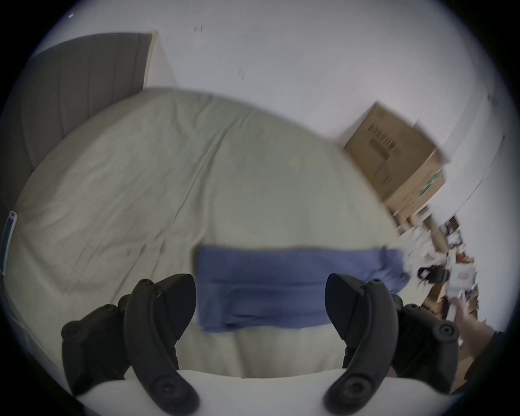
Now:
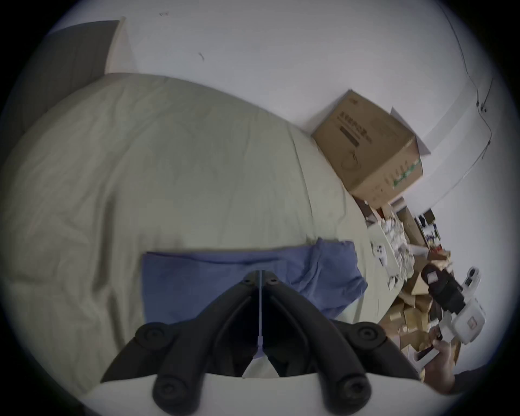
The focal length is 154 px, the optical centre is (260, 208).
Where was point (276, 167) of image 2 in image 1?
[327, 183]
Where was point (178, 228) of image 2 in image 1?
[274, 233]
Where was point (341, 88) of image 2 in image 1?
[368, 100]
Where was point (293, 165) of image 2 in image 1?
[338, 180]
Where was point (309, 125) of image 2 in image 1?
[342, 138]
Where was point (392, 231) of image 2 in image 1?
[420, 239]
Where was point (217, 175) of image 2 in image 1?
[290, 191]
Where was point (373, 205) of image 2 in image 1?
[404, 215]
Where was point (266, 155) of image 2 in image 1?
[318, 172]
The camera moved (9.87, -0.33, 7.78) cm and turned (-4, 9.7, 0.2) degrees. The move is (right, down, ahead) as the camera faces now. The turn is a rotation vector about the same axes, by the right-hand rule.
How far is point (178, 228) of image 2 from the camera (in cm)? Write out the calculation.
Match in image 1: (274, 233)
Lens distortion: too large to triangulate
Depth by eye ≈ 20.4 cm
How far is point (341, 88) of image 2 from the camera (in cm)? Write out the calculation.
Match in image 1: (368, 100)
Lens distortion: too large to triangulate
Depth by eye ≈ 74.5 cm
